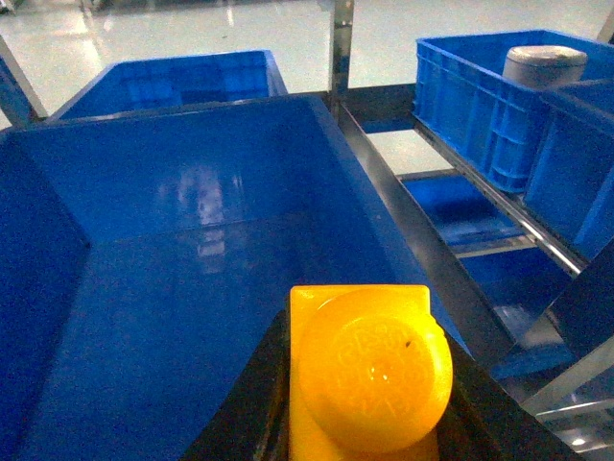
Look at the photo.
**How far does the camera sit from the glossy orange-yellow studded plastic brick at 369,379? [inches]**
2.5 inches

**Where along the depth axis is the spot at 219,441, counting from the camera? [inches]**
2.4 inches

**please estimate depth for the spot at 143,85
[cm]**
80.9 centimetres

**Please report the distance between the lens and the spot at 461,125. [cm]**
71.0 centimetres

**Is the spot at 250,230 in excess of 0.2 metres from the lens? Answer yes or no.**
Yes

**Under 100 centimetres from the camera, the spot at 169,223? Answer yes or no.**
Yes

